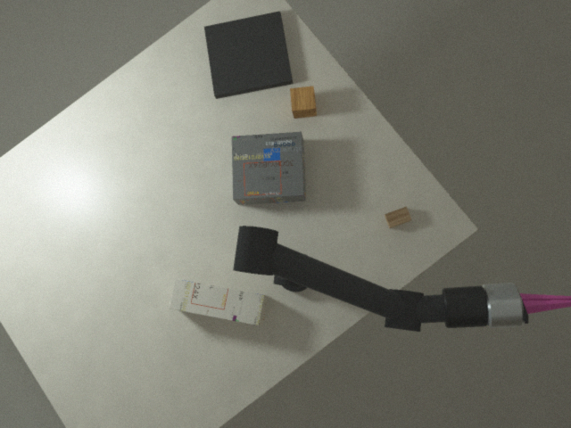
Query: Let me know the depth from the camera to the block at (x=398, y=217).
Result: About 4.6 ft.
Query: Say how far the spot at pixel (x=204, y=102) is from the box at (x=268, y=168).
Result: About 0.9 ft.
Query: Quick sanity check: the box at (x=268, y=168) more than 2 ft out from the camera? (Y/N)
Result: Y.
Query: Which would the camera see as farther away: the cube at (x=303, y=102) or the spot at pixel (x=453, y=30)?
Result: The spot at pixel (x=453, y=30).
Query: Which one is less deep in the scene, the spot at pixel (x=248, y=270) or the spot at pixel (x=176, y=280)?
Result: The spot at pixel (x=248, y=270).
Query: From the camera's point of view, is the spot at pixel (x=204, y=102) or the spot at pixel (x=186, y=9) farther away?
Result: The spot at pixel (x=186, y=9).
